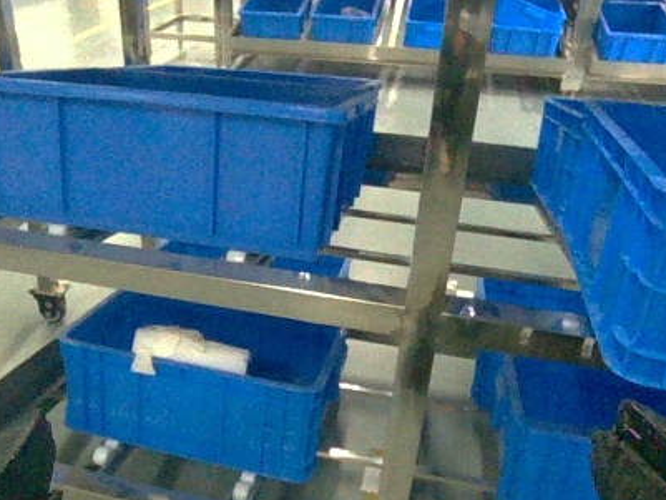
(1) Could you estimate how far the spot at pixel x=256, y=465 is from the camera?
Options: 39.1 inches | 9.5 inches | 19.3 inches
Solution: 39.1 inches
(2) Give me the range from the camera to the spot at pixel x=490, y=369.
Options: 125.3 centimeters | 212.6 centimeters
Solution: 125.3 centimeters
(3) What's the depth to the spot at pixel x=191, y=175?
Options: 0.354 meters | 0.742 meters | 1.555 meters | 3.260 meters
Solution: 0.742 meters
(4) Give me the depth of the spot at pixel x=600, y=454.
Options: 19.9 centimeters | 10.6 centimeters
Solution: 10.6 centimeters
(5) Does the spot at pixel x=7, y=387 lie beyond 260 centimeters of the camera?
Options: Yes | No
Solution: No
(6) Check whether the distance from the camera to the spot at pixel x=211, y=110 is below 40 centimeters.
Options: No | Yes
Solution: No
